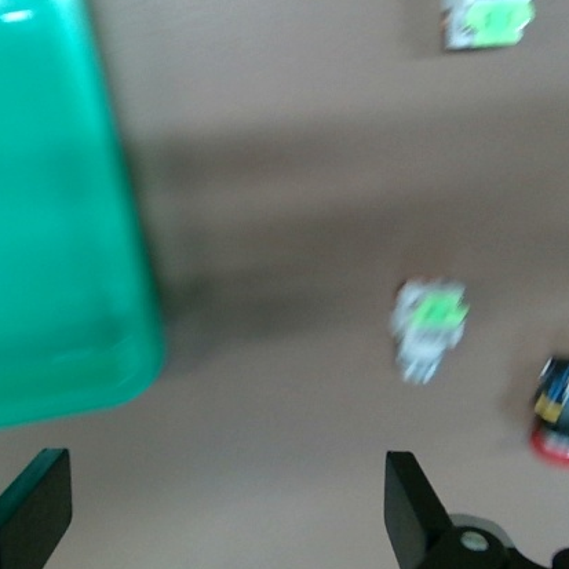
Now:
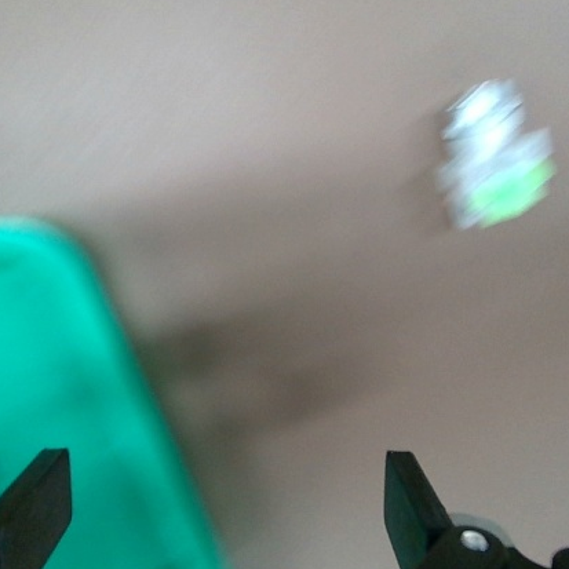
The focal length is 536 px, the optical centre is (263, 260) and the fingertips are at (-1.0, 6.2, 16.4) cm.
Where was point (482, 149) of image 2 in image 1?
out of view
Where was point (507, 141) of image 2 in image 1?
out of view
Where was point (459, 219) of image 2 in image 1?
[454, 36]
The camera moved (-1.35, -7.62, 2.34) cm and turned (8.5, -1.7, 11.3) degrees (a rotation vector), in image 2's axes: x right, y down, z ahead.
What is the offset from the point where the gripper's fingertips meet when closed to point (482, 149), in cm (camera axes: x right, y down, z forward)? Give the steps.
In image 1: out of view, so can't triangulate
Estimated depth ≈ 28.2 cm
Right of the camera = (x - centre x) × depth / focal length = (482 - 263) × 28.2 / 536 = 11.5 cm
Down from the camera = (y - centre y) × depth / focal length = (149 - 260) × 28.2 / 536 = -5.8 cm
From the fingertips = (right, down, depth) - fingertips = (11.5, -5.8, 28.2) - (-1.0, 6.2, 16.4) = (12.5, -12.0, 11.8) cm
Would closing now pinch that exact spot? no
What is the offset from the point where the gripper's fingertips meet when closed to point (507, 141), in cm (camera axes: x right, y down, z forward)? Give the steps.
In image 1: out of view, so can't triangulate
Estimated depth ≈ 28.4 cm
Right of the camera ≈ 13.1 cm
Down from the camera ≈ -6.4 cm
From the fingertips = (right, down, depth) - fingertips = (13.1, -6.4, 28.4) - (-1.0, 6.2, 16.4) = (14.1, -12.6, 12.0) cm
Would closing now pinch that exact spot? no
